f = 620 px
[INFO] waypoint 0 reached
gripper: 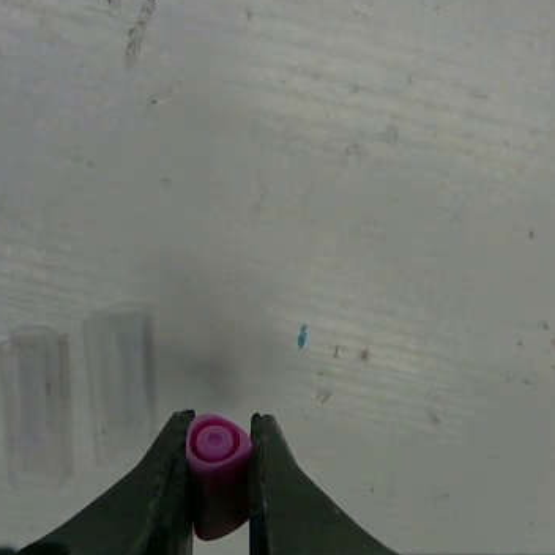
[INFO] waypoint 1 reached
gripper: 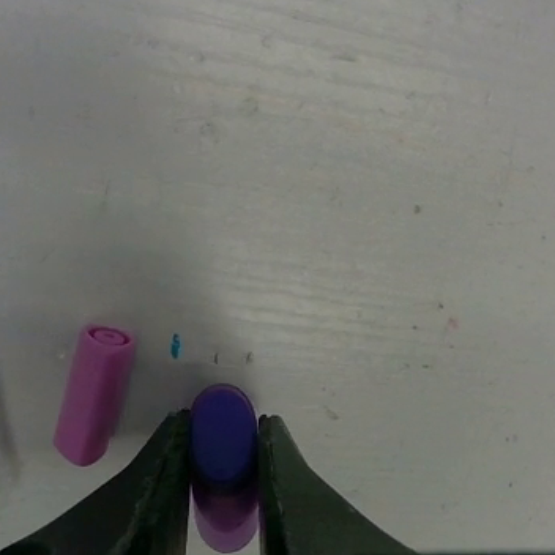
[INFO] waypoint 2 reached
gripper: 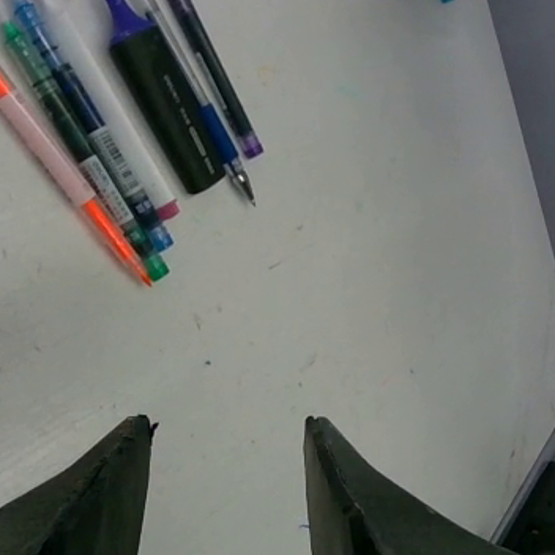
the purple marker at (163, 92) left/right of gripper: Left
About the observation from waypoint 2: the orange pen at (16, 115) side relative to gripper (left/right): Left
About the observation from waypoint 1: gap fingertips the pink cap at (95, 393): 34 millimeters
